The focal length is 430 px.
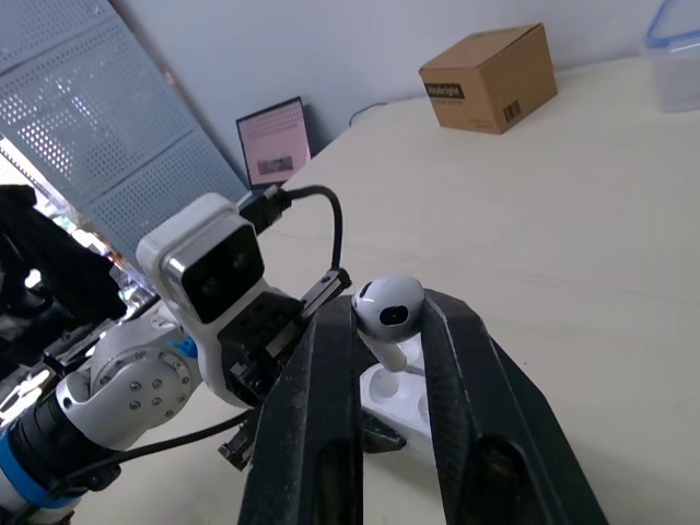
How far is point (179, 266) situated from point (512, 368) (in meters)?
0.153

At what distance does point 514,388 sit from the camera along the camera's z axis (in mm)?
66

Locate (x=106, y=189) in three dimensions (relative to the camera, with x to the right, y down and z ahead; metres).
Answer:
(-0.766, -0.233, 1.330)

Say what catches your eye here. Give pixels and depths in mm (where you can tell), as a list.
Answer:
- white earbud (391, 305): 93 mm
- open case (404, 395)

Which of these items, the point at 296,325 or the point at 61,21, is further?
the point at 61,21

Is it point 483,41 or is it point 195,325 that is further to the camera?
point 483,41

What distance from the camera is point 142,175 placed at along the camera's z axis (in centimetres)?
138.2

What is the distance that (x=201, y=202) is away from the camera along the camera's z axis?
0.204 m

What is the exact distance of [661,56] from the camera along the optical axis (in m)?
0.392

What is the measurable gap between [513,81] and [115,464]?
0.567 m

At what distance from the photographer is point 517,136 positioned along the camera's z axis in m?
0.543

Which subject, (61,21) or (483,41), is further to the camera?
(61,21)

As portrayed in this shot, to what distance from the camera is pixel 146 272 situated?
194mm

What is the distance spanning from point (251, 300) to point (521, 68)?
0.485 meters

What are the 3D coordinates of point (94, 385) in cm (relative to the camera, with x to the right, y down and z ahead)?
(-14.8, 7.0, 24.5)

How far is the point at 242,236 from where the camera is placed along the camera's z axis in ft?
0.655

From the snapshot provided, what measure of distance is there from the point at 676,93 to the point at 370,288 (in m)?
0.475

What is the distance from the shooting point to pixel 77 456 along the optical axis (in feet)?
0.809
